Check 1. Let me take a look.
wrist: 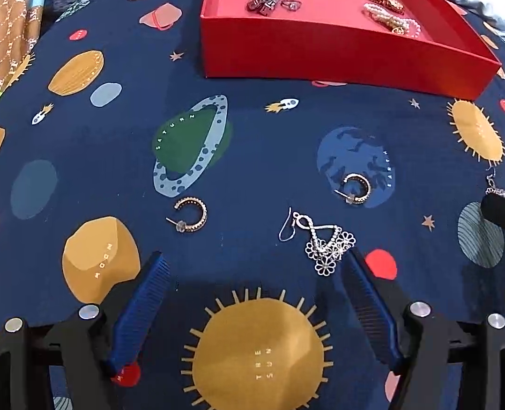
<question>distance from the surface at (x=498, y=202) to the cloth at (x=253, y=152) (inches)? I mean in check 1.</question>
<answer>Close to 6.5 inches.</answer>
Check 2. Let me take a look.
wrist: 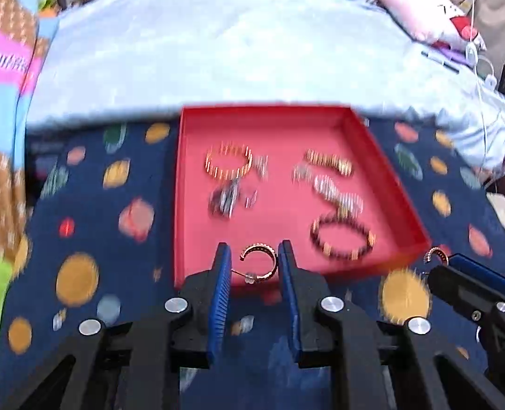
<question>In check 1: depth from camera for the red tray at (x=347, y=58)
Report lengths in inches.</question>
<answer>I'd say 6.5 inches.</answer>
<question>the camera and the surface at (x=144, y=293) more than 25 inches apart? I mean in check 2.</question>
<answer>Nope</answer>
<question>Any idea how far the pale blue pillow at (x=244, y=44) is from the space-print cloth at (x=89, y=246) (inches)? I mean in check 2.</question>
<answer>I'd say 18.4 inches.</answer>
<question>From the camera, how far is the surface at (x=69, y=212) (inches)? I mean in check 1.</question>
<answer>It's about 5.5 inches away.</answer>
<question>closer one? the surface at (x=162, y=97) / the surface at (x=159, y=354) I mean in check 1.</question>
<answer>Closer: the surface at (x=159, y=354)</answer>
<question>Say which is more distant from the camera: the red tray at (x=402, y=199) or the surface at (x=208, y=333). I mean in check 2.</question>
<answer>I think the red tray at (x=402, y=199).</answer>
